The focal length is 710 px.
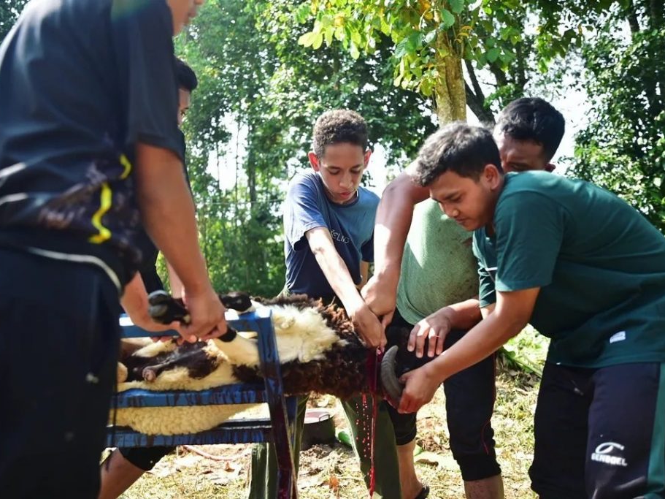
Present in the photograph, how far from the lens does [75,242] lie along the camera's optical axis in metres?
1.55

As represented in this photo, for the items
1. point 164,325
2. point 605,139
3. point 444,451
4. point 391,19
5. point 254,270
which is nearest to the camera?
point 164,325

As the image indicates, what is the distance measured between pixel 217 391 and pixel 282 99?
547 inches

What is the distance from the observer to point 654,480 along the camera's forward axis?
2.20 meters

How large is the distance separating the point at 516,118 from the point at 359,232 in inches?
41.1

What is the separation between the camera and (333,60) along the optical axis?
1535cm

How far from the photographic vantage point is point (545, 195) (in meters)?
2.38

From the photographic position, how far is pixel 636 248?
8.04 feet

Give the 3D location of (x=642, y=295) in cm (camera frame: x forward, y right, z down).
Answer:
(243, 106, 16)

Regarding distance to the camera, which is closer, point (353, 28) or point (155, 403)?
point (155, 403)

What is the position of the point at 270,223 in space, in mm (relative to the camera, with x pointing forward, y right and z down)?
(15973, -1404, -578)

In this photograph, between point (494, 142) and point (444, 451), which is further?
point (444, 451)

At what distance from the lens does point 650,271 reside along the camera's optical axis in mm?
2443

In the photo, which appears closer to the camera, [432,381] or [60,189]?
[60,189]

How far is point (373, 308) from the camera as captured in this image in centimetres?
296

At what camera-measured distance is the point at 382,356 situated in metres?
2.82

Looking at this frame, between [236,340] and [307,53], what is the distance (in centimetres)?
1391

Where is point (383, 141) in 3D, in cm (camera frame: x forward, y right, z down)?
(1470, 106, -224)

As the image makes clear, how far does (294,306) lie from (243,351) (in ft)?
1.31

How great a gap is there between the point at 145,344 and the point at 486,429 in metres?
1.56

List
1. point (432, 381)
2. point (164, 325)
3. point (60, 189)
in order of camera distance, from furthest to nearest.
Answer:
1. point (432, 381)
2. point (164, 325)
3. point (60, 189)

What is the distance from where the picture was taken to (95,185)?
1582 mm

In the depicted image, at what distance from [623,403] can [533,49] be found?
1341 centimetres
